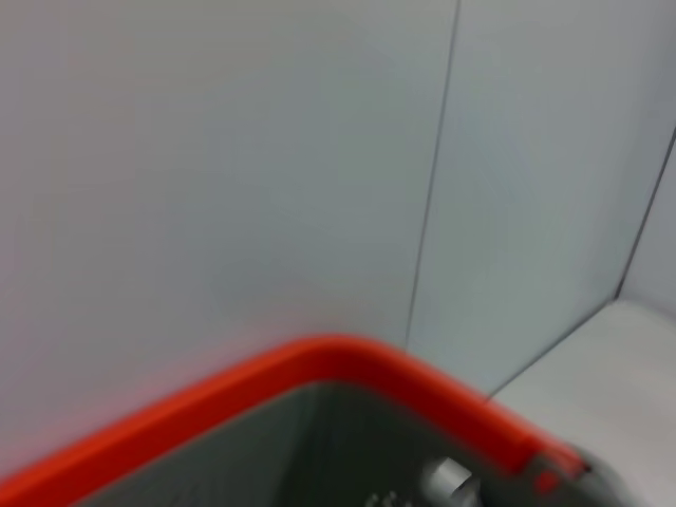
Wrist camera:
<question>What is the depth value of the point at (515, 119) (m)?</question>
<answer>Somewhere near 0.425 metres.</answer>
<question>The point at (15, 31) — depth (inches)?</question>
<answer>Around 7.7 inches.</answer>
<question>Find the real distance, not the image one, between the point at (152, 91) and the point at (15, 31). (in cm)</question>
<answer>4.9 centimetres</answer>
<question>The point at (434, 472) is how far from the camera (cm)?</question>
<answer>Roughly 32.8 centimetres.</answer>
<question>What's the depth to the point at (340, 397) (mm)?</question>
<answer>It's roughly 350 millimetres from the lens.</answer>
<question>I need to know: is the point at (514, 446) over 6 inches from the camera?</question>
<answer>yes</answer>
